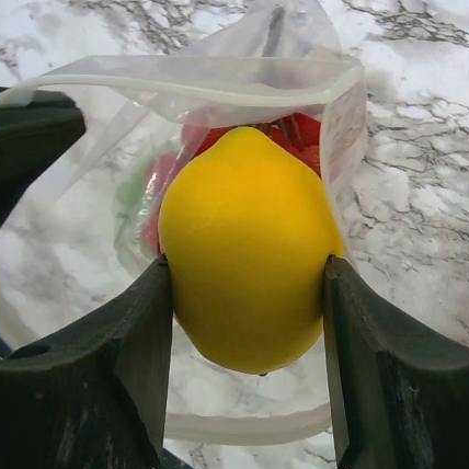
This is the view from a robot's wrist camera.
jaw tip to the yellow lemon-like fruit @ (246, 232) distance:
2.5 centimeters
